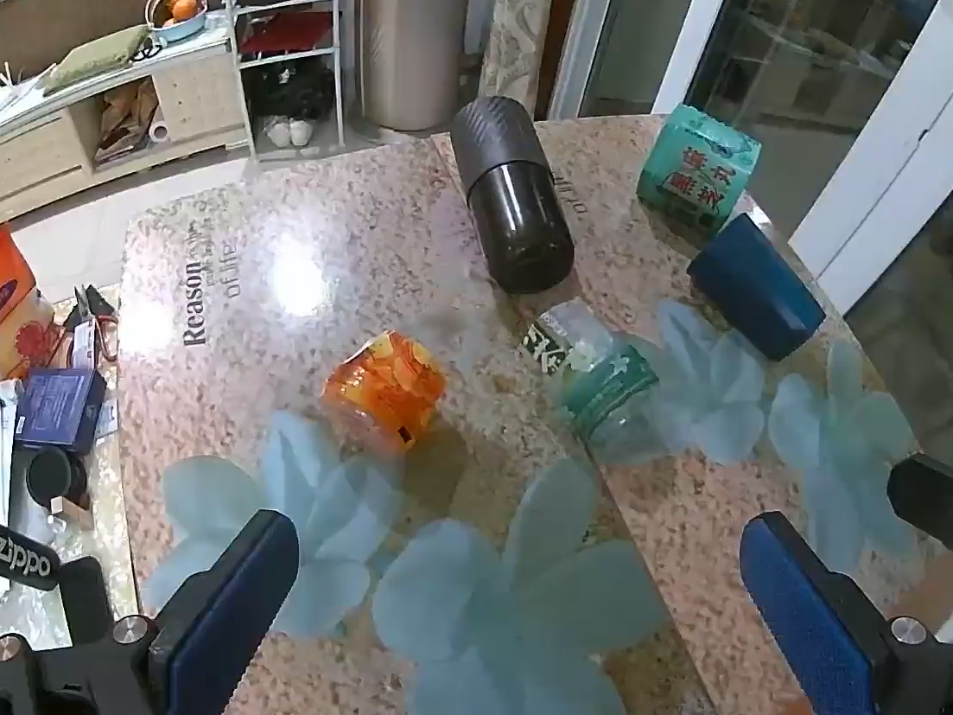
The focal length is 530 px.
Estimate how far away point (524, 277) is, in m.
0.39
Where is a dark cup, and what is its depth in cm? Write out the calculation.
Pixel: (511, 210)
Endpoints: (467, 207), (554, 181)
Span in the image = √((554 - 467)² + (207 - 181)²) = 91 px
True span ≈ 7.2 cm
Distance from the camera = focal length · true span / span in the image = 530 · 7.2 / 91 = 41.9 cm
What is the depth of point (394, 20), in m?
1.30
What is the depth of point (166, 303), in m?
0.36
